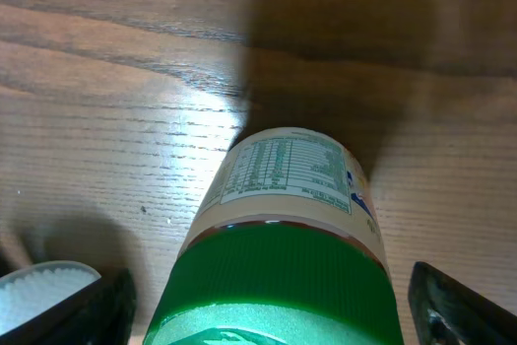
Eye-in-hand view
The lateral offset of the green-lidded jar from the gripper fingertips is 0.3 cm right.
To point right at the green-lidded jar, the image-frame shift for the gripper is up.
